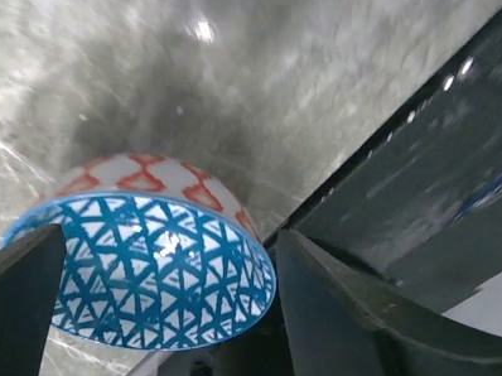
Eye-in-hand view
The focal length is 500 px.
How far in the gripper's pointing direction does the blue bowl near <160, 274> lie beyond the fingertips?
4.9 cm
